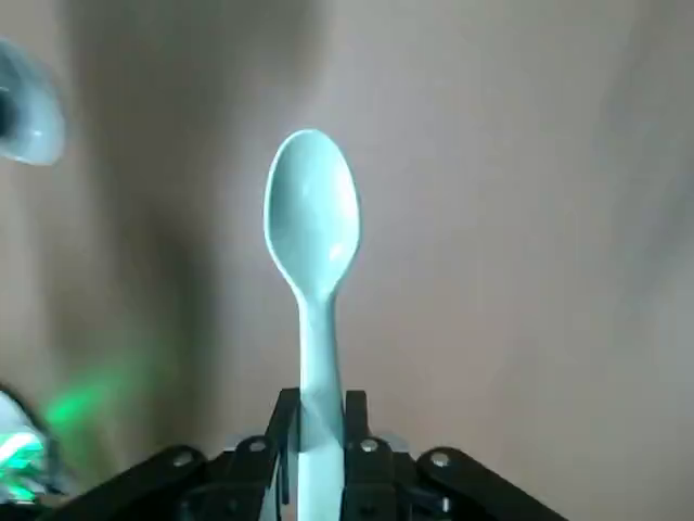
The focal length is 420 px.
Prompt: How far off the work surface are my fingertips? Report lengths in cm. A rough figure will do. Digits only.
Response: 19

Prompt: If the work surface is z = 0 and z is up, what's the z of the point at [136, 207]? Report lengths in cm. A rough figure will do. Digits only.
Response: 0

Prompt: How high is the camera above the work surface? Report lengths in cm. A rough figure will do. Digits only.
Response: 30

